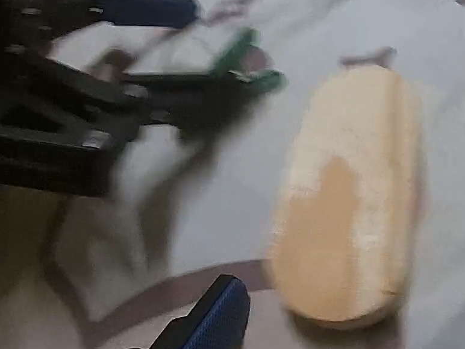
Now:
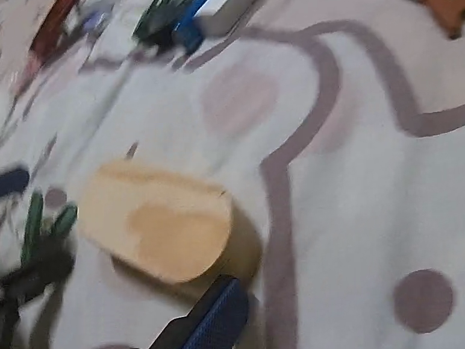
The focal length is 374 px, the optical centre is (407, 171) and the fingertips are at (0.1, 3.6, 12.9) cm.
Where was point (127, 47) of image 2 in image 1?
out of view
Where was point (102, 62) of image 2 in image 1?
out of view
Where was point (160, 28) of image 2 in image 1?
out of view
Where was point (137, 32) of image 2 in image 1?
out of view
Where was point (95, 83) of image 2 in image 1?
out of view
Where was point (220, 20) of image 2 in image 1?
out of view
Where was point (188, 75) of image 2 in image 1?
[459, 8]
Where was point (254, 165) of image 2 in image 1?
out of view
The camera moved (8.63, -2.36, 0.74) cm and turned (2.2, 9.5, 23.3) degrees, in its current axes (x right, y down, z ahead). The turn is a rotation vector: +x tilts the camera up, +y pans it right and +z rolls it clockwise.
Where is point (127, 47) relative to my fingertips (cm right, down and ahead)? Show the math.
Same point in image 1: out of view, so can't triangulate
Depth ≈ 20.3 cm
Right of the camera ≈ -20.2 cm
Down from the camera ≈ -9.0 cm
From the fingertips = (right, down, depth) - fingertips = (-20.2, -9.0, 20.3) - (0.1, 3.6, 12.9) = (-20.3, -12.6, 7.4) cm
Between the fingers? no
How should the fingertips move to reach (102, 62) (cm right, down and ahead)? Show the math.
Same point in image 1: out of view, so can't triangulate
Depth ≈ 19.9 cm
Right of the camera ≈ -22.7 cm
Down from the camera ≈ -8.1 cm
From the fingertips = (right, down, depth) - fingertips = (-22.7, -8.1, 19.9) - (0.1, 3.6, 12.9) = (-22.8, -11.7, 7.0) cm
Between the fingers? no
